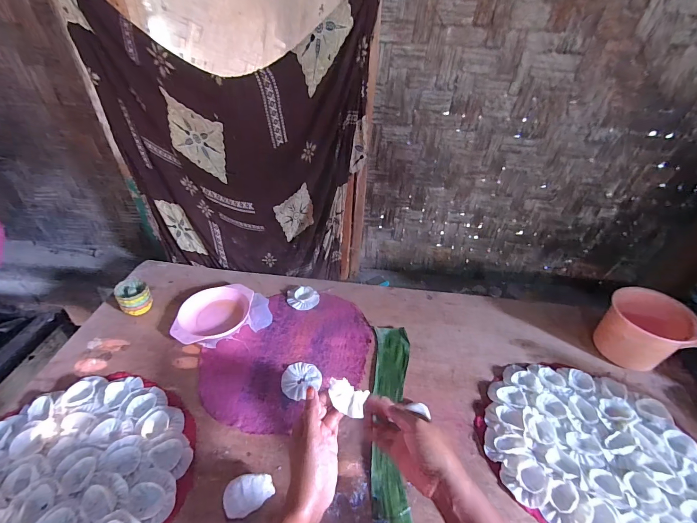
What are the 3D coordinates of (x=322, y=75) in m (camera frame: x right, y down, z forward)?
(-0.048, -0.331, 0.577)

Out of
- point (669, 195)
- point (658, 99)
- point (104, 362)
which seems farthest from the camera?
point (669, 195)

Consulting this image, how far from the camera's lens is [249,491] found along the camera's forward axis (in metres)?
0.45

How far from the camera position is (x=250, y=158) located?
680mm

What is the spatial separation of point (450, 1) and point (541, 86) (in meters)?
0.25

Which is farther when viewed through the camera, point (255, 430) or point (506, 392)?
point (506, 392)

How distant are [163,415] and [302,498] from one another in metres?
0.33

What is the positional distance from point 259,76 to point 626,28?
663mm

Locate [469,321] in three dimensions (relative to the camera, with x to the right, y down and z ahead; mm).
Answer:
(282, 141, 770)

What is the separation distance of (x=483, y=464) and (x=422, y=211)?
602mm

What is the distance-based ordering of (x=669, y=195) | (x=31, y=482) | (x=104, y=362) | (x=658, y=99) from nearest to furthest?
(x=31, y=482) < (x=104, y=362) < (x=658, y=99) < (x=669, y=195)

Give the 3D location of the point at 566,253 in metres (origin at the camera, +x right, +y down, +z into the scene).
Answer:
(0.620, -0.022, 0.945)

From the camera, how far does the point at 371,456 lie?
52.3 cm

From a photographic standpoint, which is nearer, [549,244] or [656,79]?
[656,79]

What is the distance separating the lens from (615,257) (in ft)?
3.04

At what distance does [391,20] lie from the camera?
2.064 ft

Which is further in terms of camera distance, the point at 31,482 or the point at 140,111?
the point at 140,111

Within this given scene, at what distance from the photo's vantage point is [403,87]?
708mm

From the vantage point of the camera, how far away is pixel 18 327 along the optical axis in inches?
30.02

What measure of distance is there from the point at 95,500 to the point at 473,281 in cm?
98.4

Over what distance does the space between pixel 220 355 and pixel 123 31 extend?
0.61 m

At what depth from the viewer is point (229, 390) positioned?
599 mm

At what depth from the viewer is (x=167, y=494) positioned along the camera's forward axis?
45.5cm
